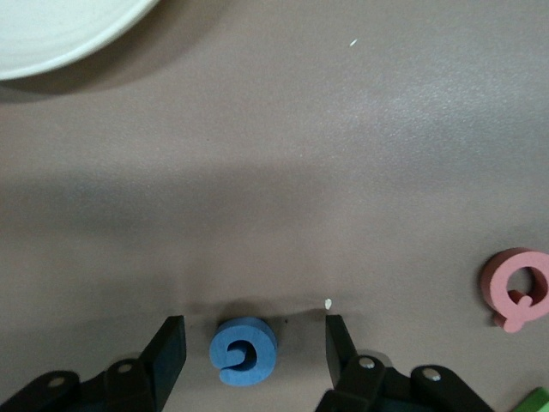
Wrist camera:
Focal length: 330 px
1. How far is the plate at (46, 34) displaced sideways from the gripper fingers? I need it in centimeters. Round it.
left by 8
